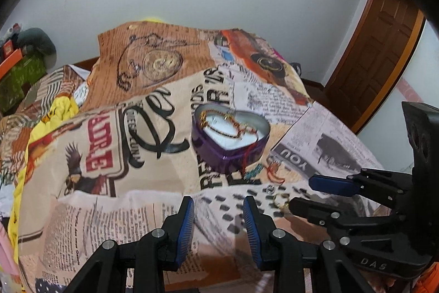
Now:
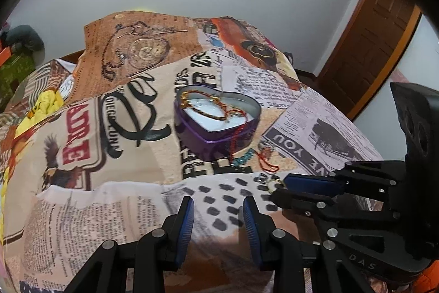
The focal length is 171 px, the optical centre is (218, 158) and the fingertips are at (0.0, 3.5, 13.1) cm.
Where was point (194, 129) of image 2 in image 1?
[212, 146]
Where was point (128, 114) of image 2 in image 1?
[147, 128]
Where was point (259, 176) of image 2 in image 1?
[267, 187]
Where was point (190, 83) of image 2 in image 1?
[205, 101]
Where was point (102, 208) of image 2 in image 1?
[128, 213]
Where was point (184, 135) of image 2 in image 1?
[201, 149]
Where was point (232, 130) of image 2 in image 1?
[245, 147]
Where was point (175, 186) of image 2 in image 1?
[194, 195]
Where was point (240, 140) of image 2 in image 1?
[251, 155]
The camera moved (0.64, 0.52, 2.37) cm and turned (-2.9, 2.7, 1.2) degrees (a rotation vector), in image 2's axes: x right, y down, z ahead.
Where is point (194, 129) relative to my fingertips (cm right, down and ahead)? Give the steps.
Same point in image 1: (212, 146)
Lens distortion: small
With the camera's turn undone = (212, 146) rotated by (2.9, -2.7, -1.2) degrees = (204, 137)
Parallax in x = 204 - 194 = 10 px
Pixels from centre = 204 - 218 = -14 px
Depth = (focal length * move right - pixels from centre * move ahead) / parallax = (171 * 0.64 - (-14) * 2.37) / 10 = (109.44 - (-33.18)) / 10 = 142.62 / 10 = 14.3 cm
Right of the camera = (x - centre x) * depth / focal length = (194 - 218) * 14.3 / 171 = -2.0 cm
Down from the camera = (y - centre y) * depth / focal length = (129 - 158) * 14.3 / 171 = -2.4 cm
From the fingertips = (right, down, depth) - fingertips = (-2.0, -2.4, 14.3) - (0.0, 3.5, 13.1) = (-2.0, -5.9, 1.2) cm
Would closing now pinch that exact spot? no
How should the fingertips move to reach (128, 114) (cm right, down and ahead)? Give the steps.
Same point in image 1: (147, 128)
Lens distortion: too large to triangulate
Estimated depth ≈ 20.4 cm
Right of the camera ≈ -12.4 cm
Down from the camera ≈ -5.9 cm
From the fingertips = (right, down, depth) - fingertips = (-12.4, -5.9, 20.4) - (0.0, 3.5, 13.1) = (-12.4, -9.4, 7.3) cm
Would closing now pinch that exact spot? no
